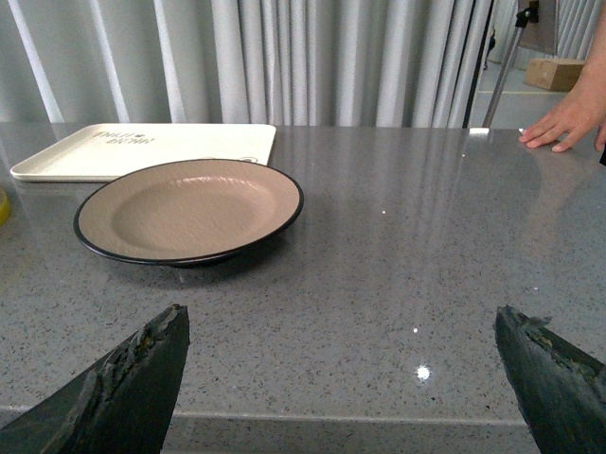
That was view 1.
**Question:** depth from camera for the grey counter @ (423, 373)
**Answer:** The depth is 0.260 meters.

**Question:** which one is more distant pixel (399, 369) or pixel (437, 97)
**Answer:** Pixel (437, 97) lies farther out.

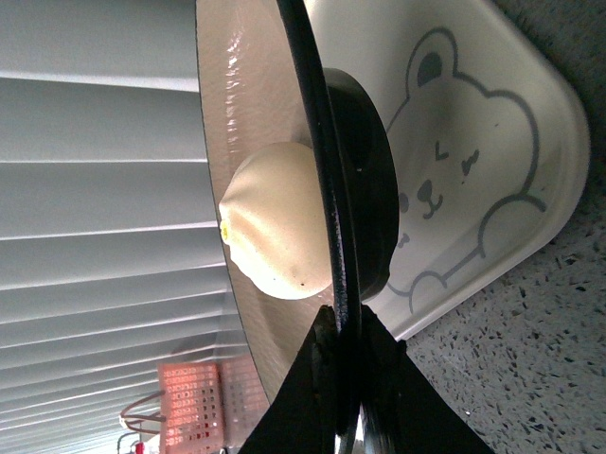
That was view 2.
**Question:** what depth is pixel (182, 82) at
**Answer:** It's roughly 0.369 meters from the lens.

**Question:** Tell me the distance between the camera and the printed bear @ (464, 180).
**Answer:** Its depth is about 0.139 meters.

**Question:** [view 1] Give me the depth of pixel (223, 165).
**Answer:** 0.473 meters or so.

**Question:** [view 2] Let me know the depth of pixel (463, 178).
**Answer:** About 0.140 meters from the camera.

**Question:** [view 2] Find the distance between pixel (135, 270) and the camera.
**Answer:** That's 0.668 meters.

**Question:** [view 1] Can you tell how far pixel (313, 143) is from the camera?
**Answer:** Somewhere near 0.705 meters.

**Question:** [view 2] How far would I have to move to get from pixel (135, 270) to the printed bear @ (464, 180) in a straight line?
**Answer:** ~0.644 meters

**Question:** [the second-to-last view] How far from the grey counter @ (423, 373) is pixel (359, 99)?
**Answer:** 0.653 meters

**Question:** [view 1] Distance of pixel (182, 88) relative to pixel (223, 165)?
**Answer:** About 0.383 meters, straight-line.

